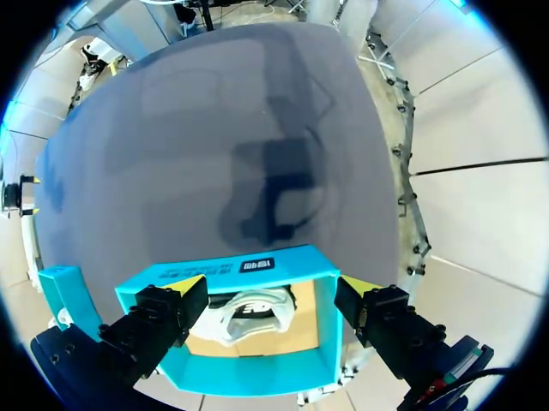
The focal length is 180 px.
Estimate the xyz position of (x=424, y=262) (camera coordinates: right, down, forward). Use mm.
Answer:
(1394, 490, 1190)

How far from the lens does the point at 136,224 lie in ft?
1.109

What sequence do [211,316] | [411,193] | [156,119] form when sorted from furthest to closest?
1. [411,193]
2. [156,119]
3. [211,316]

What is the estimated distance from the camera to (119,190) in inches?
13.06

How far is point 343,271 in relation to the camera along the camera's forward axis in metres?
0.365

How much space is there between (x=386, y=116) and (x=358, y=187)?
4.215 feet

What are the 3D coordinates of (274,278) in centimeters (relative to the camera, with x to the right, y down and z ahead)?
(0.2, 9.0, 22.4)

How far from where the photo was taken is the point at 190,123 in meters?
0.335

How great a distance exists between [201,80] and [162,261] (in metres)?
0.438

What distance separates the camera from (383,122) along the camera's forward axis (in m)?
1.127

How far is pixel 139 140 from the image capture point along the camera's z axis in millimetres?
329

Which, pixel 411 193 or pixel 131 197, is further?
pixel 411 193

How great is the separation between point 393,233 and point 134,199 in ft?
2.046

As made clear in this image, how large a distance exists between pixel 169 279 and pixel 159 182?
21.7cm

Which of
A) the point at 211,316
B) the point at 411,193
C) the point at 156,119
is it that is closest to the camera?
the point at 211,316

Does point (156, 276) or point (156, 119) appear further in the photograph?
point (156, 119)

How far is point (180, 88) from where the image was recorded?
0.328 m

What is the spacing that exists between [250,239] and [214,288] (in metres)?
0.148

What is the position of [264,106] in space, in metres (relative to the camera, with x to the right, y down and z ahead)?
(-0.018, -0.219, 0.341)

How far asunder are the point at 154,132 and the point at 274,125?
281 millimetres

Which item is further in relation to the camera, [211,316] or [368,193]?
[368,193]

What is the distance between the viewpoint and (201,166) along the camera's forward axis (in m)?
0.341

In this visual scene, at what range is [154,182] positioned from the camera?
337mm
